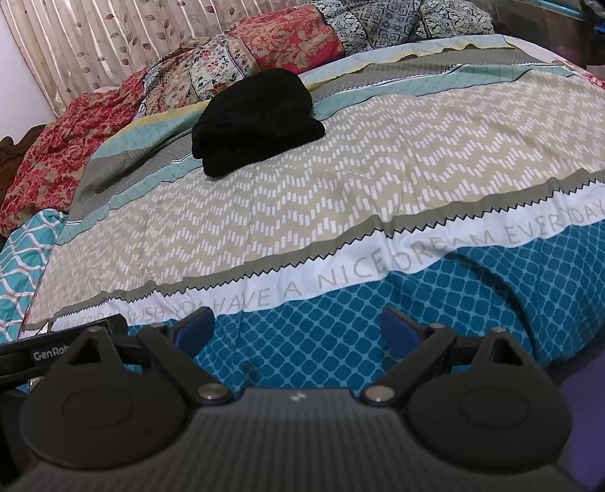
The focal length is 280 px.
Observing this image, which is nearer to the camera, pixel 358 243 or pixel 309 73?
pixel 358 243

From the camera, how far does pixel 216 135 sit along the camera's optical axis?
406 mm

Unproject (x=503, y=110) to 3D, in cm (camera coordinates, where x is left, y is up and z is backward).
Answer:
(-28.9, 18.5, -28.2)

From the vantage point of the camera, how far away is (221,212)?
0.370 m

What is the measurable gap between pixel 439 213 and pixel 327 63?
0.591 metres

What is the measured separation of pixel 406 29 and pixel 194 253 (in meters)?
0.771

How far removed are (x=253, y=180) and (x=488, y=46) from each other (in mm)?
653

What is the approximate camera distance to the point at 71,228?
637mm

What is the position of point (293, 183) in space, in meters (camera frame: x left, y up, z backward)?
(0.003, 0.075, -0.351)

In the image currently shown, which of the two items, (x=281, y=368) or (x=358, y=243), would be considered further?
(x=358, y=243)

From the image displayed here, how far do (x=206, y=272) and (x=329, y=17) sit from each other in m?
0.727

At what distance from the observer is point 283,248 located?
0.282 metres

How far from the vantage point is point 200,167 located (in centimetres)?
49.9

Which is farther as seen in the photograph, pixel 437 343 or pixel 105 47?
pixel 105 47

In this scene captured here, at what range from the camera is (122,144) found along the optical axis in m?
0.692

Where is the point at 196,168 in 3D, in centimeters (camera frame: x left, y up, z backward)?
(18.9, 14.1, -50.1)

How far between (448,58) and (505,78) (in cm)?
17.2

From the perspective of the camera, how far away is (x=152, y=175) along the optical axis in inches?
22.94

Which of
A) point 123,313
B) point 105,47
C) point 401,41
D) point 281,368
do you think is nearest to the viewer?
point 281,368

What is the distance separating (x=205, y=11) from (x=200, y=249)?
125.5cm

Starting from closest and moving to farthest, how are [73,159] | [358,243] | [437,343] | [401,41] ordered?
[437,343]
[358,243]
[401,41]
[73,159]

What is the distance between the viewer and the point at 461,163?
0.253m

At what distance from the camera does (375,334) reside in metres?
0.184
